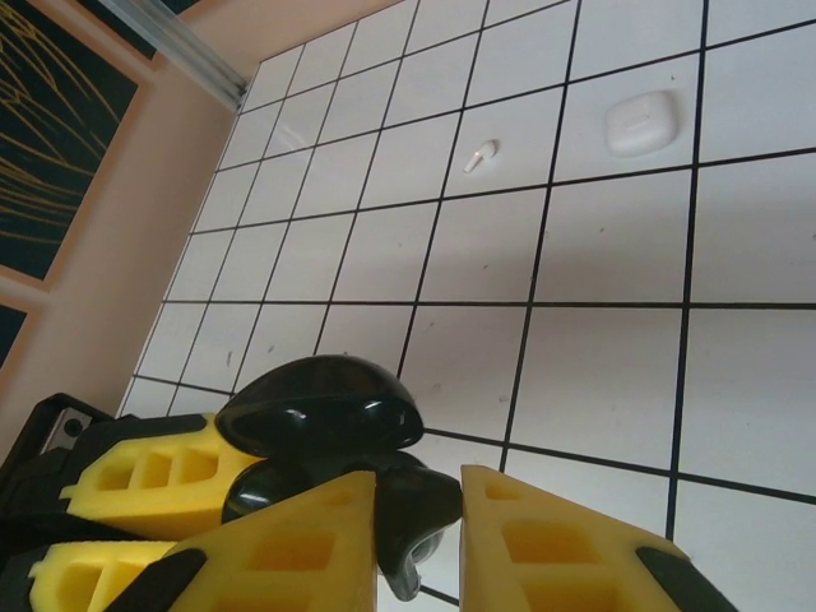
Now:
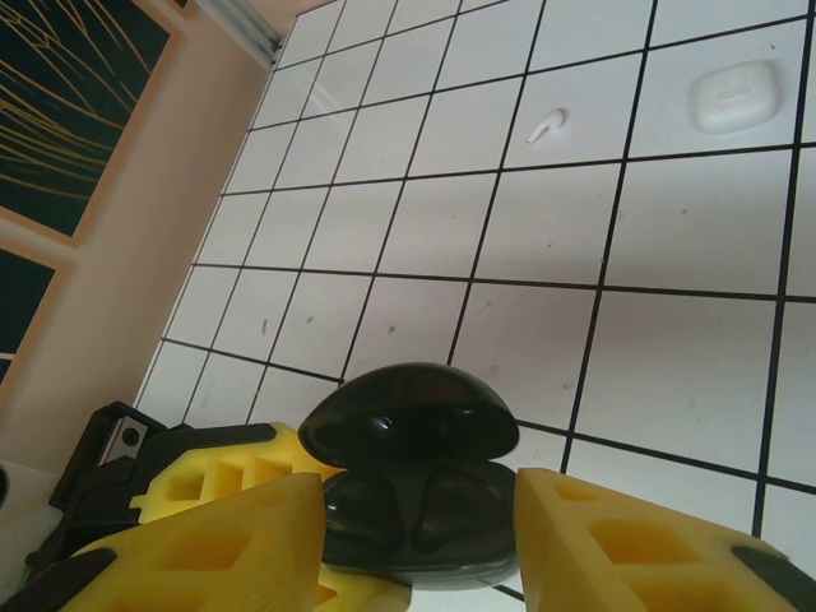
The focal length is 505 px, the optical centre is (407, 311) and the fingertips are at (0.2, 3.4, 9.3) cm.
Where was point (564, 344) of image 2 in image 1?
[499, 360]
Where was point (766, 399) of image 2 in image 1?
[676, 400]
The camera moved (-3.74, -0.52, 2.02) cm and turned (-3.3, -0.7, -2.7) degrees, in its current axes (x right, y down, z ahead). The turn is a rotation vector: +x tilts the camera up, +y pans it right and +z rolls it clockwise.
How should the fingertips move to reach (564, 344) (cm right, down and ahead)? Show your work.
In image 1: (499, 360)
Lens distortion: small
Corrected for the turn = (499, 360) rotated by (3.3, 0.7, 2.7) degrees = (503, 335)
Parallax in x = 503 - 564 = -61 px
Pixels from centre = 503 - 407 = 96 px
Depth = (focal length * move right - pixels from centre * move ahead) / parallax = (505 * (-3.74) - 96 * 2.02) / (-61) = (-1888.7 - 193.92) / (-61) = -2082.62 / (-61) = 34.1 cm
Right of the camera = (x - centre x) * depth / focal length = (564 - 407) * 34.1 / 505 = 10.6 cm
Down from the camera = (y - centre y) * depth / focal length = (344 - 311) * 34.1 / 505 = 2.2 cm
From the fingertips = (right, down, depth) - fingertips = (10.6, 2.2, 34.1) - (0.2, 3.4, 9.3) = (10.4, -1.2, 24.8) cm
Between the fingers? no
